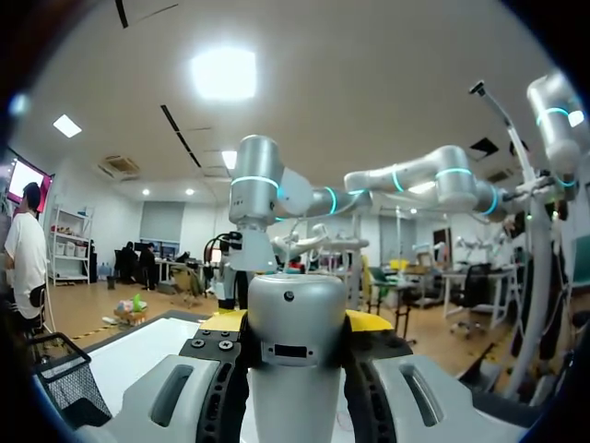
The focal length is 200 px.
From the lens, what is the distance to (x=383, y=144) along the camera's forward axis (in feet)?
8.160

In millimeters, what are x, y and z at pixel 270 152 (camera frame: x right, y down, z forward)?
(-62, -159, 388)

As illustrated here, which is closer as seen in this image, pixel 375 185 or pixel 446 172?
pixel 446 172

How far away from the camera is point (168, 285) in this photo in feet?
11.535

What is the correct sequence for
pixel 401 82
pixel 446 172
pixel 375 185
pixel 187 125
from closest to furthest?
pixel 446 172 < pixel 375 185 < pixel 401 82 < pixel 187 125

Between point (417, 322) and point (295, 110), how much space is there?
11.171 ft

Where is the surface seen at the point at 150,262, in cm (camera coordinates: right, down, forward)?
(-370.6, 85.0, 376.9)

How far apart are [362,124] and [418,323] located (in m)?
2.948

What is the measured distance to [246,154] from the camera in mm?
374

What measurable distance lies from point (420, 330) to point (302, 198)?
2.679m

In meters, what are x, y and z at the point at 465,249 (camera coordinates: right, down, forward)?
(2.868, 0.370, 2.479)

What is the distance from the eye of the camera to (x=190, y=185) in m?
3.963

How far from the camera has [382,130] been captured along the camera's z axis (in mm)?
2197

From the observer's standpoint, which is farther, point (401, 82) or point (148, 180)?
point (148, 180)

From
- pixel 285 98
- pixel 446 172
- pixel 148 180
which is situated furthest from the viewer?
pixel 148 180

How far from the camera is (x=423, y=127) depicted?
1.924 meters

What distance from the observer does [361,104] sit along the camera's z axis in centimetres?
179.5

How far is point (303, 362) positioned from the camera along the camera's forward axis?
0.225 ft

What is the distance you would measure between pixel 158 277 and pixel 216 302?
75.49 inches

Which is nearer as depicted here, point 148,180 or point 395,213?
point 148,180

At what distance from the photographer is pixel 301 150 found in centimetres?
288.1

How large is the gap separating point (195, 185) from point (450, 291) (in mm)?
5595

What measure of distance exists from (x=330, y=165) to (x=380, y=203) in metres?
1.827
